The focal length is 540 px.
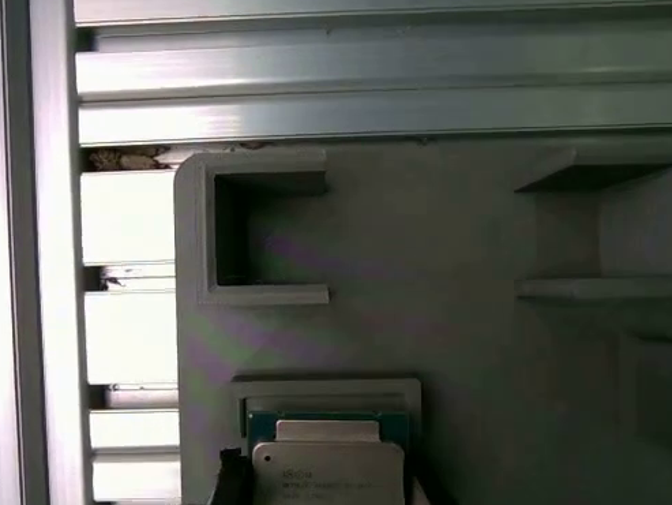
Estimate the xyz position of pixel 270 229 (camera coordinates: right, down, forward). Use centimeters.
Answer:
(-2.1, -0.7, 17.3)

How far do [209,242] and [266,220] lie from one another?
0.04 m

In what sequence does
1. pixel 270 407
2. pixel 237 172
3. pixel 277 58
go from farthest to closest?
pixel 277 58 > pixel 270 407 > pixel 237 172

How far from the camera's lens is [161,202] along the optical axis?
0.18 meters

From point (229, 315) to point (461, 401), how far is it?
3.11 inches

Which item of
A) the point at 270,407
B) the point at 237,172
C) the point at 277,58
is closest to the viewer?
the point at 237,172

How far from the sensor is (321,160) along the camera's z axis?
0.442ft

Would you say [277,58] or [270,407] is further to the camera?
[277,58]

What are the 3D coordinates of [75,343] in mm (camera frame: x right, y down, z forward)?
(-87, 30, 173)

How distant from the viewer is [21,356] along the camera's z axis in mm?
172

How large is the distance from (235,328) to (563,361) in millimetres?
105

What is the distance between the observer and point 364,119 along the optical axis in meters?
0.18

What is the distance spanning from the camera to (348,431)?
0.15 metres

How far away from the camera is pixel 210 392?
168mm

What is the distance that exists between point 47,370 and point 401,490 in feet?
0.40

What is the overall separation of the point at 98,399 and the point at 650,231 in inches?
6.92

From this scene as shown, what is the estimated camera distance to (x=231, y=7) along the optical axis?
0.597 feet

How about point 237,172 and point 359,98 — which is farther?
point 359,98

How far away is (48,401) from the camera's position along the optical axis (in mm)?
172

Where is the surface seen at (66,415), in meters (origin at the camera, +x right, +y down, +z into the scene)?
(-0.091, 0.055, 0.172)

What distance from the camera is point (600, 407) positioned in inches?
6.88

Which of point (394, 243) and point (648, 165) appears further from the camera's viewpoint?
point (394, 243)
